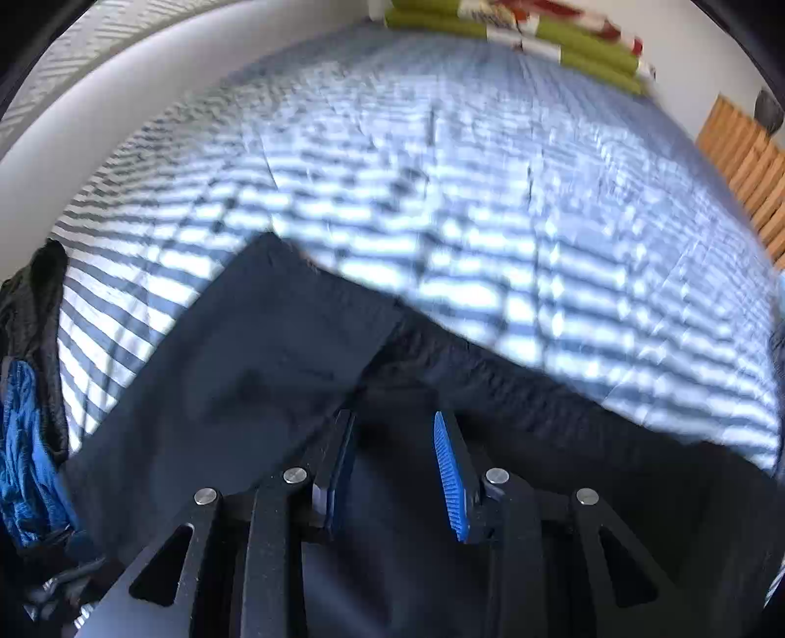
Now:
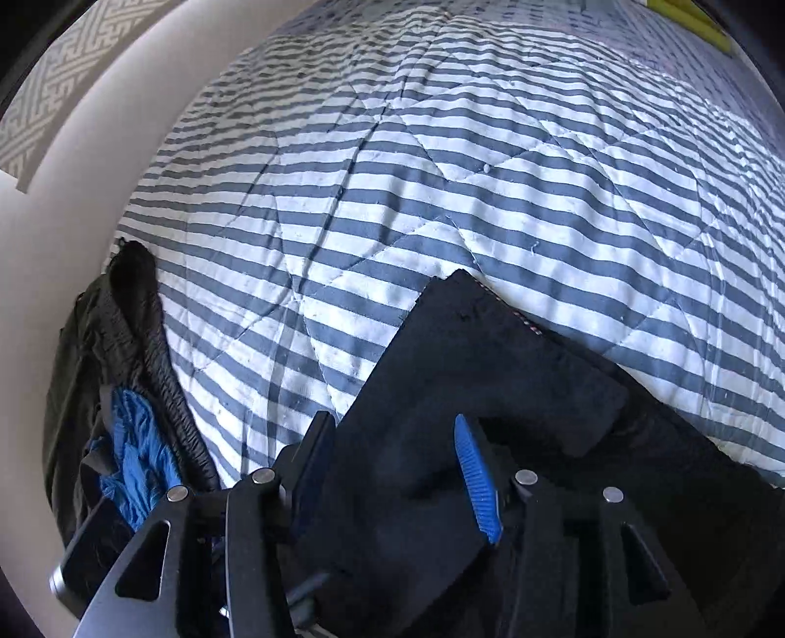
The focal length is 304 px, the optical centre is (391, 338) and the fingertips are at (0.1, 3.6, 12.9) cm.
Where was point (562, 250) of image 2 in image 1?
[358, 228]
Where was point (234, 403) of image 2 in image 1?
[87, 361]
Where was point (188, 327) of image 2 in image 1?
[75, 307]
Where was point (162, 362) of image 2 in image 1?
[51, 338]
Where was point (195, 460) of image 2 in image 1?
[56, 423]
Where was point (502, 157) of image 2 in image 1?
[325, 165]
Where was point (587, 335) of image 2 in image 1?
[374, 281]
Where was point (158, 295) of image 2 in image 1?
[62, 286]
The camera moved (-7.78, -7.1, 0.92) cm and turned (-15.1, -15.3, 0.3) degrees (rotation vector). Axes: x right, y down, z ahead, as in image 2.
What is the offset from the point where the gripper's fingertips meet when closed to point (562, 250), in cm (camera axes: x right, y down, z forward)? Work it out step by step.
Match in image 1: (358, 228)
Lens distortion: large, but it has little effect on this depth
With the camera's turn undone = (358, 228) rotated by (15.1, 15.3, -0.3) degrees = (440, 124)
Parallax in y = 124 - 250 = -126 px
Pixels from centre = 124 - 338 = -214 px
Depth = (focal length · move down - pixels from centre · move ahead) / parallax = (304 · (-7.1) - (-214) · 0.92) / (-126) = (-2158.4 - (-196.88)) / (-126) = -1961.52 / (-126) = 15.6 cm
Right of the camera ≈ 10.3 cm
Down from the camera ≈ -5.3 cm
Offset = (right, down, depth) - fingertips = (10.3, -5.3, 15.6) - (0.1, 3.6, 12.9) = (10.2, -8.9, 2.7) cm
Would closing now pinch that exact spot? no
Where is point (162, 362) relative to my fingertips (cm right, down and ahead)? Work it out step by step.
Match in image 1: (51, 338)
Lens distortion: large, but it has little effect on this depth
With the camera's turn undone = (51, 338) rotated by (15.1, 15.3, -0.3) degrees = (187, 266)
Parallax in y = 266 - 362 = -96 px
Pixels from centre = 266 - 338 = -72 px
Depth = (focal length · move down - pixels from centre · move ahead) / parallax = (304 · (-7.1) - (-72) · 0.92) / (-96) = (-2158.4 - (-66.24)) / (-96) = -2092.16 / (-96) = 21.8 cm
Right of the camera ≈ -20.9 cm
Down from the camera ≈ 2.2 cm
Offset = (right, down, depth) - fingertips = (-20.9, 2.2, 21.8) - (0.1, 3.6, 12.9) = (-21.0, -1.4, 8.9) cm
Would closing now pinch that exact spot? no
